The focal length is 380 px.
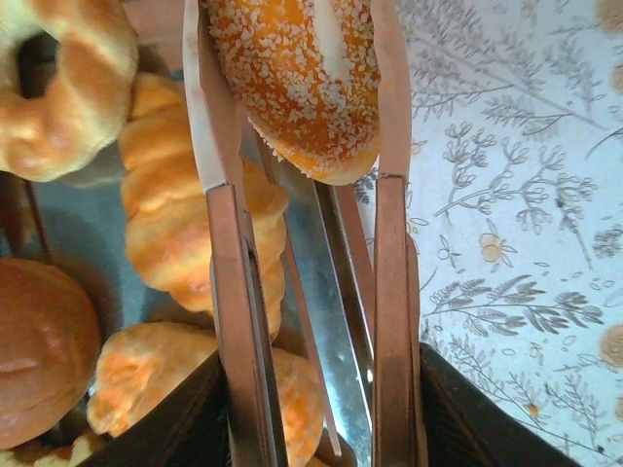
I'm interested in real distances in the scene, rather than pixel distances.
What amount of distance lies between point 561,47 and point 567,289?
0.145 metres

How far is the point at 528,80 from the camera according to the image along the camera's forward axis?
22.2cm

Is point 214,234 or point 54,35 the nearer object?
point 214,234

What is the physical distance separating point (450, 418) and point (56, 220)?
22.2 cm

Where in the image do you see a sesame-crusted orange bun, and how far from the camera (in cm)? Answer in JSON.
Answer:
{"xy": [302, 78], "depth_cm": 10.5}

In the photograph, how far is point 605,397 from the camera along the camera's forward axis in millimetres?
234

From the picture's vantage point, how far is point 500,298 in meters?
0.227

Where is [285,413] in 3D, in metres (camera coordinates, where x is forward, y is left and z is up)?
(0.176, 0.013, -0.082)

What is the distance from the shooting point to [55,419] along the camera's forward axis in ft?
0.601

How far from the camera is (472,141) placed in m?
0.222

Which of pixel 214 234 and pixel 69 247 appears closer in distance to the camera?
pixel 214 234

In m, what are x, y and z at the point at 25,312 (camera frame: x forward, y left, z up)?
(0.171, 0.131, -0.035)

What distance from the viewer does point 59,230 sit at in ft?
0.681

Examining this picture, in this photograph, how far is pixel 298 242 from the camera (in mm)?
216

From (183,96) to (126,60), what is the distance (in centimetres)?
2.8

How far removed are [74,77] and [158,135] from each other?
42 mm

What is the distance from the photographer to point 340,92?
105mm

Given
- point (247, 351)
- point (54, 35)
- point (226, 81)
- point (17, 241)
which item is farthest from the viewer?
point (17, 241)
